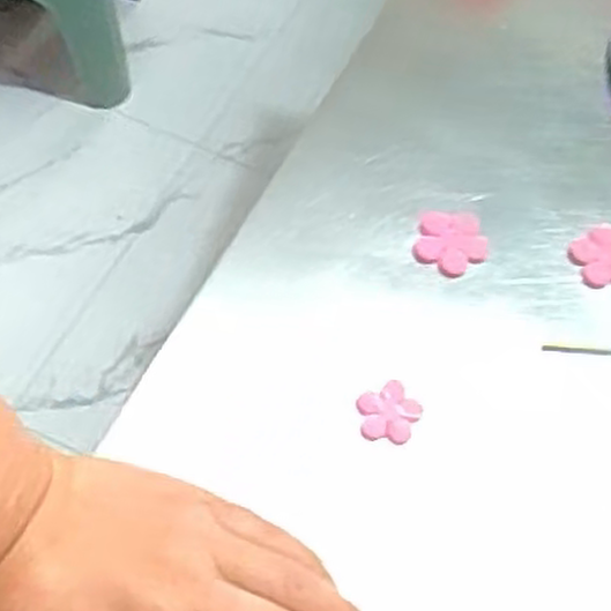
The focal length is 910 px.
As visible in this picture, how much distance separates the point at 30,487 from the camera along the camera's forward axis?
316 millimetres

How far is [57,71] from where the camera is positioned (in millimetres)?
1533

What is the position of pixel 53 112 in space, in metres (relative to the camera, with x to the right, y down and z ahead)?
(-0.410, -0.315, 1.517)

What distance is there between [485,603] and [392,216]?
0.184 m

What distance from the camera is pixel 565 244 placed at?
43.0cm

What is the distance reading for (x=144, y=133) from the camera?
149.1 cm

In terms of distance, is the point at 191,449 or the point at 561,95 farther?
the point at 561,95

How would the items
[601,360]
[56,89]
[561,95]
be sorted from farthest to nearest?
1. [56,89]
2. [561,95]
3. [601,360]

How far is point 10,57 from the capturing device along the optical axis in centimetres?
156.5

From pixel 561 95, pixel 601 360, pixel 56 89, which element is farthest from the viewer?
pixel 56 89

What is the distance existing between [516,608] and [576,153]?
0.741ft

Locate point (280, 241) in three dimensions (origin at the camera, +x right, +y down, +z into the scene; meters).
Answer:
(-0.012, -0.030, 0.428)

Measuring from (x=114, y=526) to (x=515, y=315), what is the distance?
0.200 meters

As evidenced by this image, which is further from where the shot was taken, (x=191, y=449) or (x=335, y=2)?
(x=335, y=2)

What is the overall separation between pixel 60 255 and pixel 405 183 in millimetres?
1029

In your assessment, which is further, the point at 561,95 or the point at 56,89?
the point at 56,89

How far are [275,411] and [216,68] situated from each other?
1.263m

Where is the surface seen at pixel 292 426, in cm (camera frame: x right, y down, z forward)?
(-0.6, 5.5, 41.4)

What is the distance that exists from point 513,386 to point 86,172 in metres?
1.144

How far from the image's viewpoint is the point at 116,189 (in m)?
1.423

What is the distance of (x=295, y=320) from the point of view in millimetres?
420

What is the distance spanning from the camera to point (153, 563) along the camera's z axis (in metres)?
0.311

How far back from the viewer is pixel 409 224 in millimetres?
432
